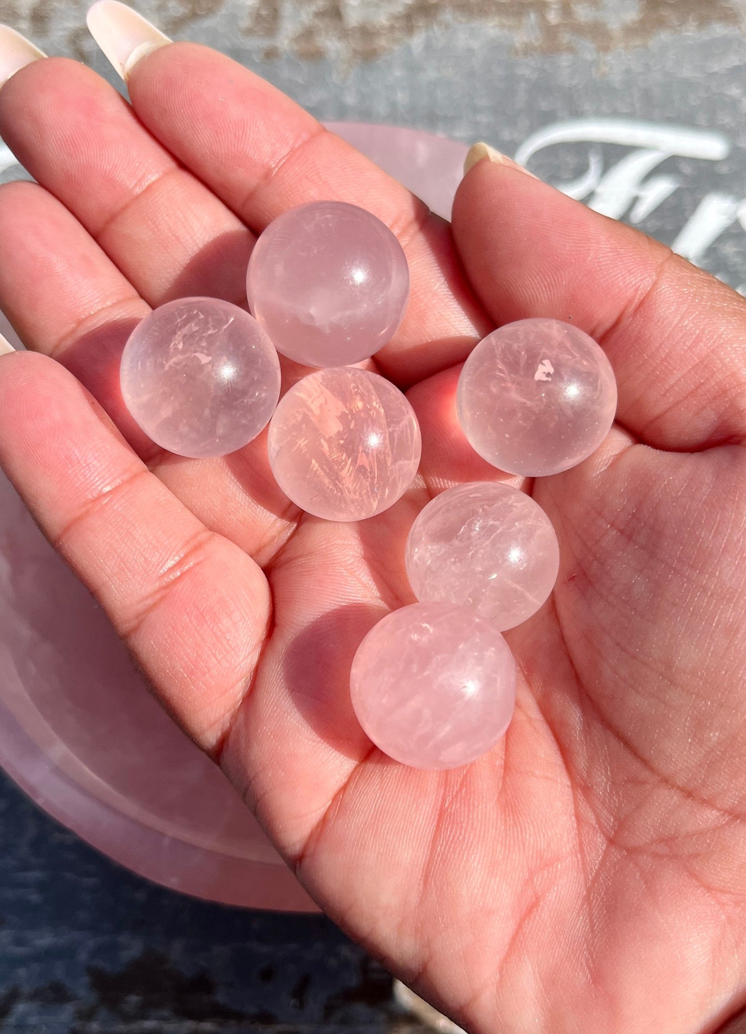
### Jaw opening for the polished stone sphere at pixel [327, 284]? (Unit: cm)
2.1 centimetres

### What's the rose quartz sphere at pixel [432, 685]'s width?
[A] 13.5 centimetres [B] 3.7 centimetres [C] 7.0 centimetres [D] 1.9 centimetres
D

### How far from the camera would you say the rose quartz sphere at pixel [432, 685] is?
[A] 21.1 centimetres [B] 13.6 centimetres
B

